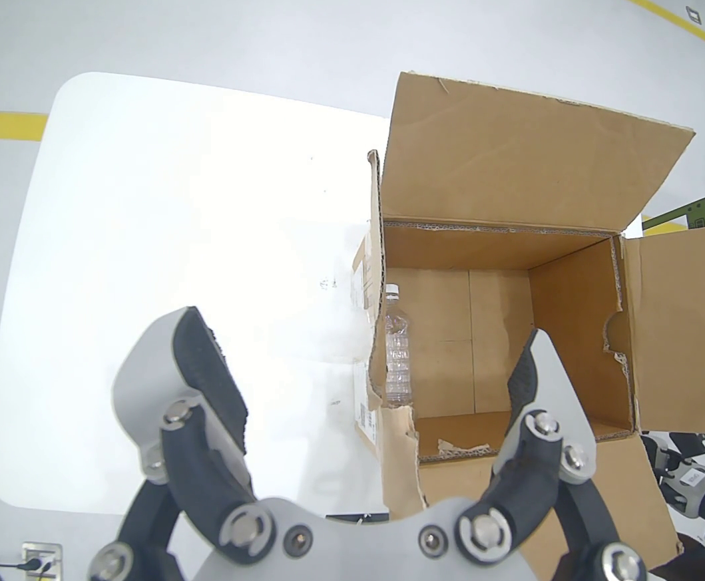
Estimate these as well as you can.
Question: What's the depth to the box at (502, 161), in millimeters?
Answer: roughly 284 mm

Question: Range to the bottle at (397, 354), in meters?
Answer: roughly 0.41 m

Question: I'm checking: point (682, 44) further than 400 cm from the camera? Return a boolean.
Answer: false

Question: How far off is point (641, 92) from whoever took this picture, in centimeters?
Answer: roughly 154 cm

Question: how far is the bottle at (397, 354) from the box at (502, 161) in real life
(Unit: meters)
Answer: roughly 0.25 m

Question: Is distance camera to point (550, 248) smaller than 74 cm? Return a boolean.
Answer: true

